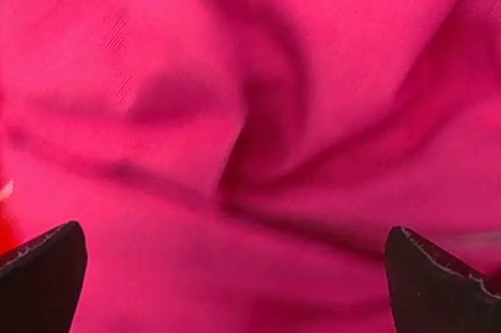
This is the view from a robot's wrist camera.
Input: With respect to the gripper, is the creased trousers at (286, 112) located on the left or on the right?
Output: right
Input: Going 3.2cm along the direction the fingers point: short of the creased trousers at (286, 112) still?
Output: yep
